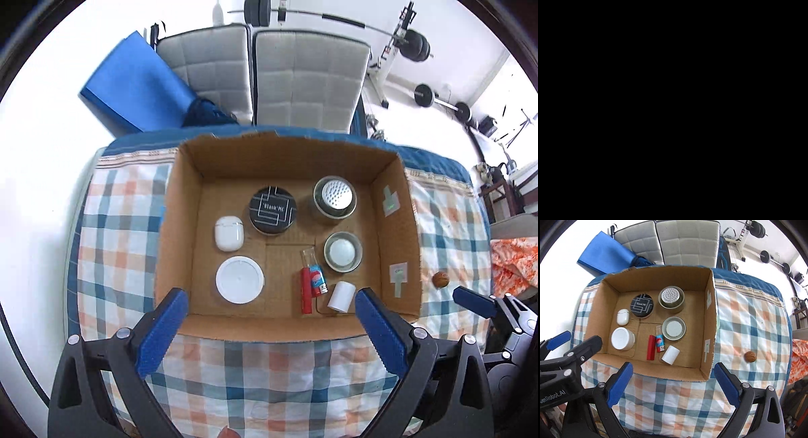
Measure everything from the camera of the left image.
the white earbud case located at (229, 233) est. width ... 4.5 centimeters
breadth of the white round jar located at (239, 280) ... 6.6 centimeters
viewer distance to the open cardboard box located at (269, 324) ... 26.1 centimeters
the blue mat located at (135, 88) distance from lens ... 42.7 centimeters
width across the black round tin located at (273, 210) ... 7.3 centimeters
